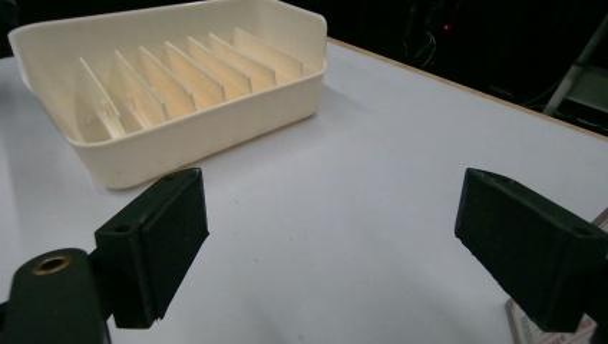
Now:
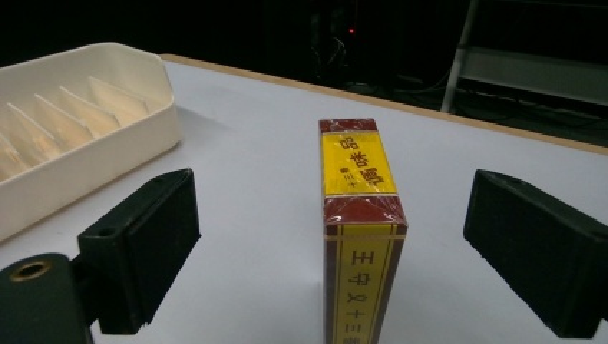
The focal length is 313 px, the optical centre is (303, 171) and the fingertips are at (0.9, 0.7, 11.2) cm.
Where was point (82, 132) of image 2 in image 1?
[239, 83]
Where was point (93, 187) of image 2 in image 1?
[237, 140]
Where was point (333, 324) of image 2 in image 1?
out of view
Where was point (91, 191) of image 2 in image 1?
[234, 144]
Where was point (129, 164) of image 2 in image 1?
[272, 124]
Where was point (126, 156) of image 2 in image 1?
[273, 117]
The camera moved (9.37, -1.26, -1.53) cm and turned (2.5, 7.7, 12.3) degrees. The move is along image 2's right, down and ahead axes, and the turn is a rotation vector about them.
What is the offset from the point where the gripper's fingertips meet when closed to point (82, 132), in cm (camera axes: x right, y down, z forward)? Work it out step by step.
Same point in image 1: (239, 83)
Lens distortion: small
With the camera's turn undone = (239, 83) rotated by (-2.5, -7.7, -12.3) degrees = (178, 115)
Parallax in x = 178 - 82 = 96 px
Pixels from centre = 178 - 303 = -125 px
Depth = (focal length · move right - pixels from centre · move ahead) / parallax = (313 · 9.37 - (-125) · (-1.53)) / 96 = (2932.81 - 191.25) / 96 = 2741.56 / 96 = 28.6 cm
Right of the camera ≈ -20.5 cm
Down from the camera ≈ -3.6 cm
Offset = (right, down, depth) - fingertips = (-20.5, -3.6, 28.6) - (0.9, 0.7, 11.2) = (-21.4, -4.3, 17.4) cm
Would closing now pinch that exact spot? no
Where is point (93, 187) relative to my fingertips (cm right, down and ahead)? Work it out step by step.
Same point in image 1: (237, 140)
Lens distortion: small
With the camera's turn undone = (237, 140) rotated by (-2.5, -7.7, -12.3) degrees = (188, 173)
Parallax in x = 188 - 93 = 95 px
Pixels from centre = 188 - 303 = -115 px
Depth = (focal length · move right - pixels from centre · move ahead) / parallax = (313 · 9.37 - (-115) · (-1.53)) / 95 = (2932.81 - 175.95) / 95 = 2756.86 / 95 = 29.0 cm
Right of the camera ≈ -19.7 cm
Down from the camera ≈ 1.4 cm
Offset = (right, down, depth) - fingertips = (-19.7, 1.4, 29.0) - (0.9, 0.7, 11.2) = (-20.6, 0.7, 17.8) cm
Would closing now pinch that exact spot? no
